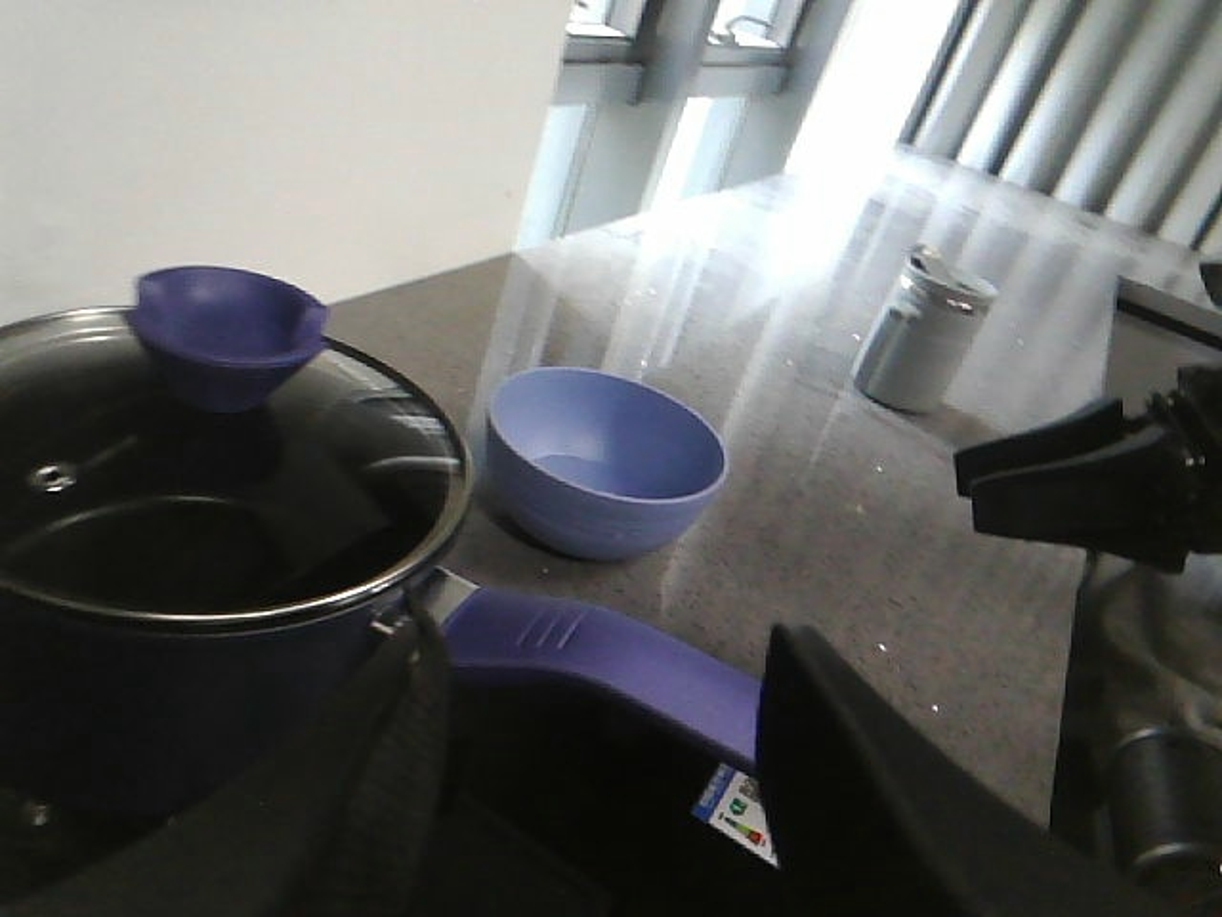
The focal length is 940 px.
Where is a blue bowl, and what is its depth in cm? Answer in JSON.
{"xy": [604, 467], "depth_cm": 62.2}
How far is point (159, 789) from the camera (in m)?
0.275
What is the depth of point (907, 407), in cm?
88.0
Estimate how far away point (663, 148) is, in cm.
184.3
